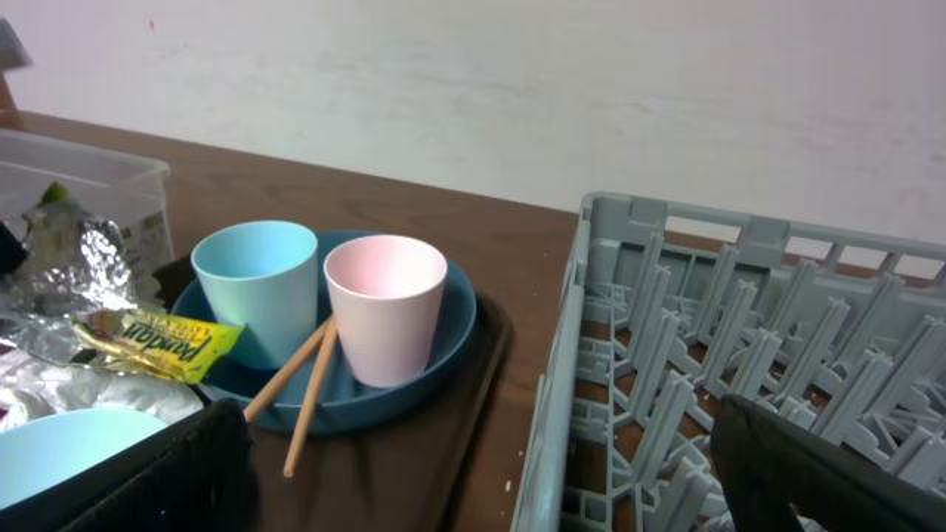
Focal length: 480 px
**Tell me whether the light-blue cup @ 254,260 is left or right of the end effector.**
left

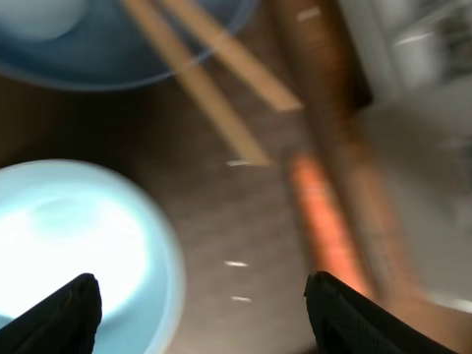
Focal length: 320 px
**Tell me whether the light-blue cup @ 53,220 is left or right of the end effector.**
left

